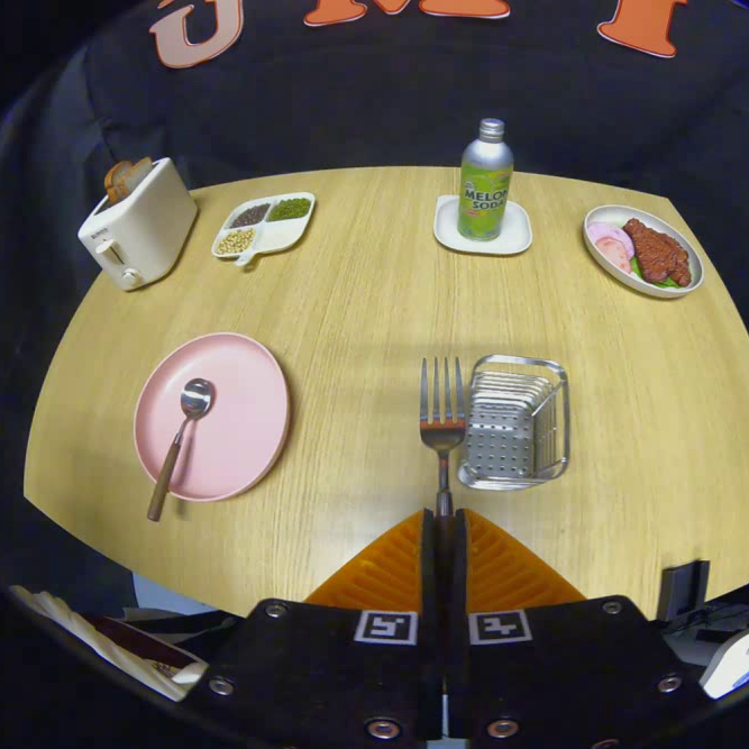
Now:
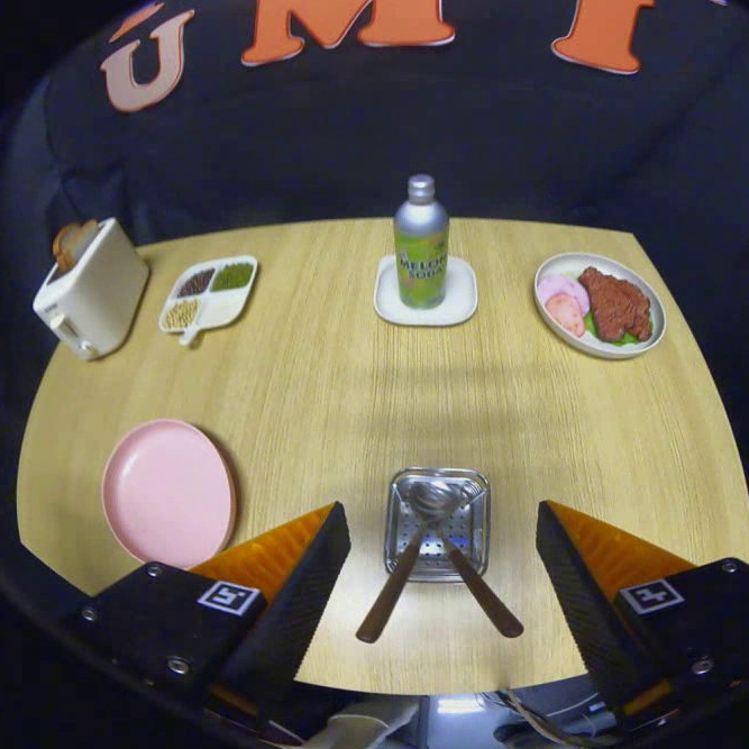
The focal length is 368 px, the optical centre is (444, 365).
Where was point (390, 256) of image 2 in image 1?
[447, 195]
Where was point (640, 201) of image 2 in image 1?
[674, 171]
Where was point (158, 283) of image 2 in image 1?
[209, 218]
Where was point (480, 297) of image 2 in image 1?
[534, 234]
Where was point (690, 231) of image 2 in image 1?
[721, 203]
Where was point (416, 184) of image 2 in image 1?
[487, 124]
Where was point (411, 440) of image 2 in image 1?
[474, 352]
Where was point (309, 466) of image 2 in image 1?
[369, 376]
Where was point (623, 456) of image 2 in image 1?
[670, 384]
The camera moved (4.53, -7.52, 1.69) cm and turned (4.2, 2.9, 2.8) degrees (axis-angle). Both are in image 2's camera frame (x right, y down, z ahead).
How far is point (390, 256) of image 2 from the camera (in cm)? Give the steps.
Match in image 1: (447, 195)
Lens distortion: too large to triangulate
Depth by eye ≈ 52.0 cm
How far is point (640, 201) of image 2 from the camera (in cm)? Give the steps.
Match in image 1: (674, 171)
Lens distortion: too large to triangulate
Depth by eye ≈ 60.4 cm
